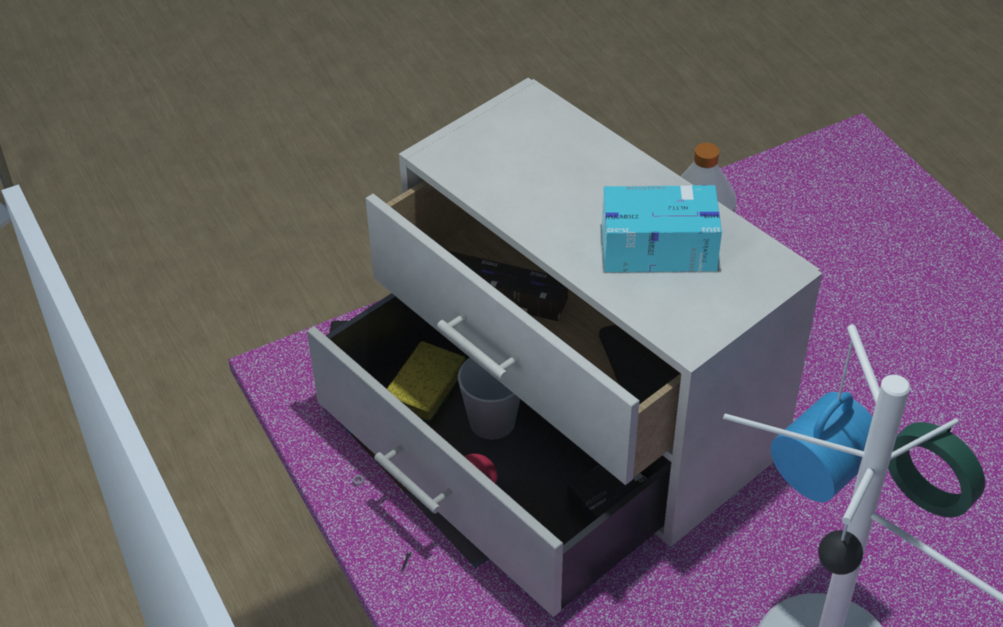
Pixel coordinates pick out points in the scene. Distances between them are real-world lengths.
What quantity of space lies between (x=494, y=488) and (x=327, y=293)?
5.751ft

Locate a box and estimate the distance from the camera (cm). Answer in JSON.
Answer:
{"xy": [660, 228], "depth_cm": 172.0}

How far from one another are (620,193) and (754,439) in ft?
1.19

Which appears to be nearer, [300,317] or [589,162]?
[589,162]

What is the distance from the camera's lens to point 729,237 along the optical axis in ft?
5.90

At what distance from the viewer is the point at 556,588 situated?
177.4cm

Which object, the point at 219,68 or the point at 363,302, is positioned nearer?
the point at 363,302

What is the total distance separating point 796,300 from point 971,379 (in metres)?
0.45

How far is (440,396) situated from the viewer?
6.607 feet

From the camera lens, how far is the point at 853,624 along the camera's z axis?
1802 millimetres

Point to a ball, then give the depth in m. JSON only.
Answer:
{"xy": [840, 552], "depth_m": 1.482}

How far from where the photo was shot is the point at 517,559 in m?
1.80

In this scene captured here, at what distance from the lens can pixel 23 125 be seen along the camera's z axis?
387.3 centimetres

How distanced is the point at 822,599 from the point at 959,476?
1.135 feet

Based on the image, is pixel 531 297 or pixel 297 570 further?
pixel 297 570

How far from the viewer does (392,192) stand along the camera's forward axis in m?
3.69

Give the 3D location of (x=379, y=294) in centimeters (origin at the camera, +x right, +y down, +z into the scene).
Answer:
(-27.1, -4.3, 345.8)

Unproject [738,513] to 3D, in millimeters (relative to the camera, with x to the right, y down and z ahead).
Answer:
(294, 249, 1928)

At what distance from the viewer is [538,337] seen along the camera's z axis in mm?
1725
